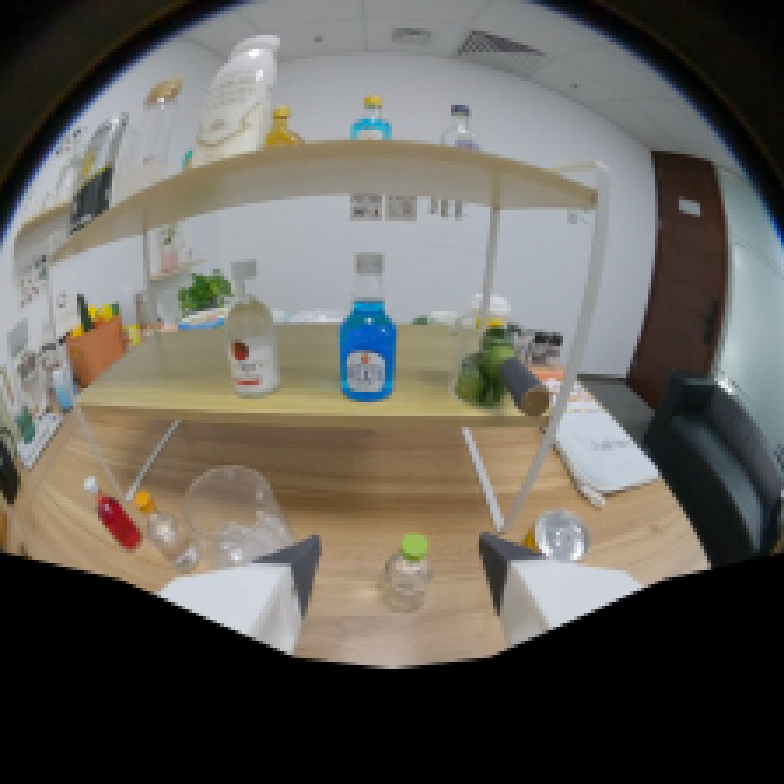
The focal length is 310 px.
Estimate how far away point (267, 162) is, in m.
0.12
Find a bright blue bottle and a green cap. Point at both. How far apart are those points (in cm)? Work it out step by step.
Bright blue bottle: pixel (369, 337), depth ≈ 19.2 cm
Green cap: pixel (411, 547), depth ≈ 18.1 cm
Gap in the image plane ≈ 13.9 cm
Depth gap = 19.2 - 18.1 = 1.1 cm
Distance = sqrt(gap in the image plane^2 + depth gap^2) = sqrt(13.9^2 + 1.1^2) = 13.9 cm
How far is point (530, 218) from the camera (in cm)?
168.2
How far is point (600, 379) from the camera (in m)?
2.37
